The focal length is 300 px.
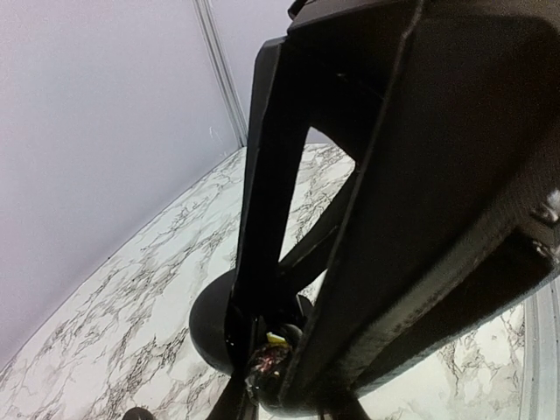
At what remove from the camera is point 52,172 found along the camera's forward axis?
45.2 centimetres

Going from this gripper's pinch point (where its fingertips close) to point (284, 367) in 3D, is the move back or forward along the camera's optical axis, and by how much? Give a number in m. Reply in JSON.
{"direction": "back", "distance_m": 0.019}

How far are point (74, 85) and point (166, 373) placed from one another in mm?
565

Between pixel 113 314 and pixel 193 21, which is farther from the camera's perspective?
pixel 193 21

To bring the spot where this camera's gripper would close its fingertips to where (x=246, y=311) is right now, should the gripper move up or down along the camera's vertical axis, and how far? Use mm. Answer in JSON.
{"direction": "up", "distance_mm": 25}

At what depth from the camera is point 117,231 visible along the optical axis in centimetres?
59.6

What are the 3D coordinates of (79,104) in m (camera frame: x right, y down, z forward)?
(-0.426, -0.231, 0.479)

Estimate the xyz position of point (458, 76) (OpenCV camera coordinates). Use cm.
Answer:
(1.9, -1.6, 2.7)

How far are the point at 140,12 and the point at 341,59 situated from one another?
0.765 m

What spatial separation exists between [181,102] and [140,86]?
133mm

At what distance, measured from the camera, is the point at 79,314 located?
42.0 cm

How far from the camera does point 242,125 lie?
899 mm

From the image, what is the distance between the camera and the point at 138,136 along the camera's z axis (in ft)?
2.029

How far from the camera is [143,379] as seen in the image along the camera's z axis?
0.970 feet

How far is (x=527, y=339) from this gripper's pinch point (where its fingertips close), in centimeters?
28.6

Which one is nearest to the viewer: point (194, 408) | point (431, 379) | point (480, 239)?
point (480, 239)

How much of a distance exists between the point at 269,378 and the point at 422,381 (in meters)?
0.230

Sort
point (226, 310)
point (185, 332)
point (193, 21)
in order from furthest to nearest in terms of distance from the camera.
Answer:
1. point (193, 21)
2. point (185, 332)
3. point (226, 310)

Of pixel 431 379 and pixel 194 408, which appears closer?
pixel 431 379

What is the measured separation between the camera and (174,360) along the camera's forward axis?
315 millimetres

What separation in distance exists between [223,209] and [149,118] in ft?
1.000

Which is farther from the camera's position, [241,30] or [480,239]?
[241,30]

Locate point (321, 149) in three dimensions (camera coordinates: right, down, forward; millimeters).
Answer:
(89, -165, 713)

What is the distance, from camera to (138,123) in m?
0.614

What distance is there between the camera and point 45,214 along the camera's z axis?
446 mm

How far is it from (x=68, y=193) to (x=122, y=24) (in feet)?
1.327

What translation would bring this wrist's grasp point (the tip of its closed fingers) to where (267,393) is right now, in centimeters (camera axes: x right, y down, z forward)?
(-0.6, -0.5, -2.3)
